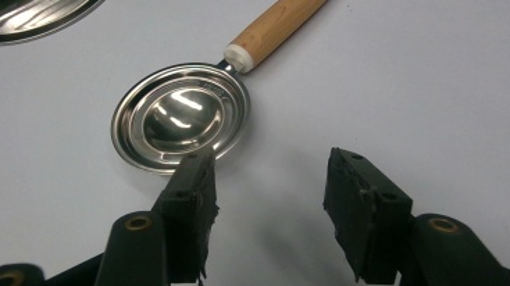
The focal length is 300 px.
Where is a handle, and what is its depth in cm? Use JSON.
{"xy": [281, 20], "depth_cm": 17.7}
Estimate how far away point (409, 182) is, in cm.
14.1
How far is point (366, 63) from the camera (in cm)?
17.8
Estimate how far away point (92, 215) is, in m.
0.150
